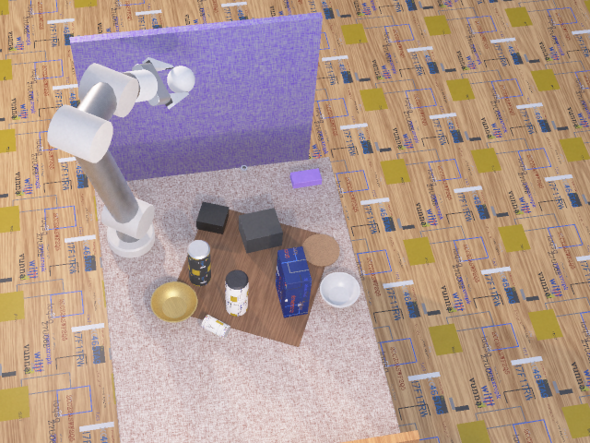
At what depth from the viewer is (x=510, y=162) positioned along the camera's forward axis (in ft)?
12.828

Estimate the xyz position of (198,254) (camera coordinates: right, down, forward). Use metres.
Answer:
(-0.224, 0.076, 2.421)

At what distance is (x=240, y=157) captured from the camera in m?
3.100

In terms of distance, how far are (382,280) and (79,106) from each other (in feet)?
5.610

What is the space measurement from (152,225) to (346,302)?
0.516 meters

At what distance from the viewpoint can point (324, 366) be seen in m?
2.428

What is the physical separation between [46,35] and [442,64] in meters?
1.588

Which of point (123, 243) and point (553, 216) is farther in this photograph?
point (553, 216)

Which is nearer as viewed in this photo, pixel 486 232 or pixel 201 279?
pixel 201 279

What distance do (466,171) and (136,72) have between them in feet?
6.121

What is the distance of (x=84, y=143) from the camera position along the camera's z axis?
2036 millimetres

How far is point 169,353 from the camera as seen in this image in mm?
2427

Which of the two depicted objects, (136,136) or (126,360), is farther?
(136,136)

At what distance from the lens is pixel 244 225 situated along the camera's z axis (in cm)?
256.0

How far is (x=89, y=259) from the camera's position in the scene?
140.98 inches

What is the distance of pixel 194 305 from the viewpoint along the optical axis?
97.16 inches

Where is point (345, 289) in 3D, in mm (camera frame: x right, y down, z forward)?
(123, 166, 2543)
